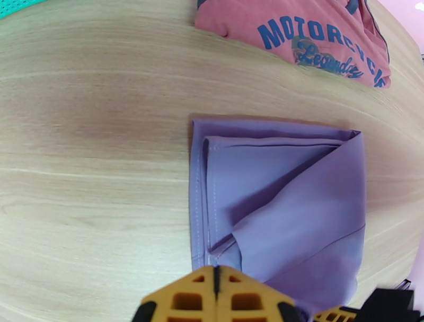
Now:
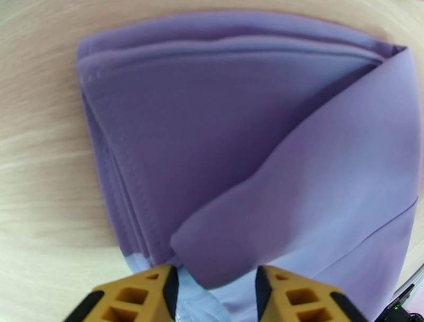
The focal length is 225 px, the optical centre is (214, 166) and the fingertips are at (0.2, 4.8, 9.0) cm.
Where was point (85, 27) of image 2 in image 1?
[190, 109]
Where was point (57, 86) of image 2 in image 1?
[170, 139]
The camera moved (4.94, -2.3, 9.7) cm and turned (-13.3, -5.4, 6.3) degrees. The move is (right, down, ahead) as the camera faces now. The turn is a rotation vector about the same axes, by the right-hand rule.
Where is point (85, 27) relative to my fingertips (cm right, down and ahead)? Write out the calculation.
Match in image 1: (190, 109)
Lens distortion: too large to triangulate
Depth by eye ≈ 7.2 cm
Right of the camera ≈ -6.0 cm
Down from the camera ≈ -6.4 cm
Offset = (right, down, depth) - fingertips = (-6.0, -6.4, 7.2) - (0.2, 4.8, 9.0) = (-6.2, -11.2, -1.8) cm
If I closed now, would that point be between the fingertips? no
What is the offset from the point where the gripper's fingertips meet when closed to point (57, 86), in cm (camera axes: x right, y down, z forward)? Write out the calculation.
Match in image 1: (170, 139)
Lens distortion: too large to triangulate
Depth by eye ≈ 7.7 cm
Right of the camera ≈ -7.2 cm
Down from the camera ≈ -3.7 cm
Offset = (right, down, depth) - fingertips = (-7.2, -3.7, 7.7) - (0.2, 4.8, 9.0) = (-7.4, -8.5, -1.3) cm
If I closed now, would that point be between the fingertips? no
